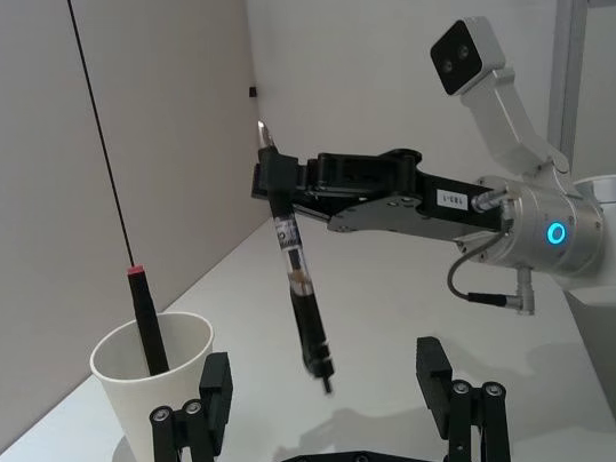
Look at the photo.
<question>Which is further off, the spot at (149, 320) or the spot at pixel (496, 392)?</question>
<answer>The spot at (149, 320)</answer>
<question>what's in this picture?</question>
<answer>a robot arm gripping a pen-like tool above a white surface, with a white cup holding a thin black rod off to the left.</answer>
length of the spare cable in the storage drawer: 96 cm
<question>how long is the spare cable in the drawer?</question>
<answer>the spare cable is 96 cm long.</answer>
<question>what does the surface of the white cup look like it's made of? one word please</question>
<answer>plastic</answer>
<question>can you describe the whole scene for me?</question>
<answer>a robot arm with a black gripper is holding a dark, pen-like tool with a clear middle section over a white surface. on the left there's a white cup with a thin black rod standing in it, and the walls behind are plain and pale. the dark fingers of another gripper show along the bottom edge.</answer>
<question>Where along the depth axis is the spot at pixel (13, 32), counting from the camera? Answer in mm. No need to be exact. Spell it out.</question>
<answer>Three hundred eighty-seven millimetres</answer>
